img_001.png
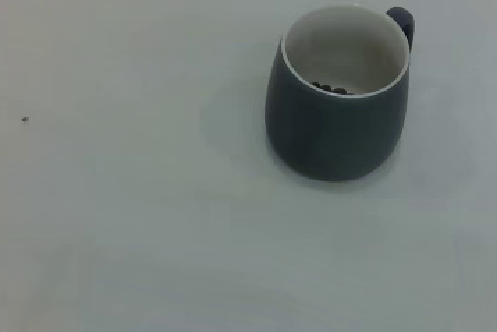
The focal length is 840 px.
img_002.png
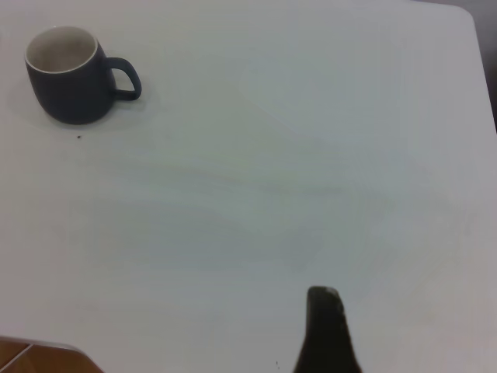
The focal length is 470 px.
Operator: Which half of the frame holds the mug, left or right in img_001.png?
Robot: right
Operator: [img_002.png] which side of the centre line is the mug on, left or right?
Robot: left
